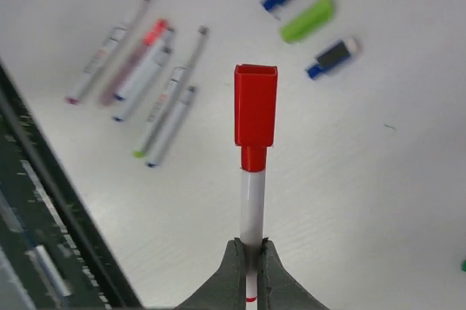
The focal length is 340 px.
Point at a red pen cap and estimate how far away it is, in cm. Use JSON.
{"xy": [255, 80], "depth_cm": 10.0}
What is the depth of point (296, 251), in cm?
29.9
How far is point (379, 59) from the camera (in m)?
0.24
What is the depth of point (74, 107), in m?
0.35
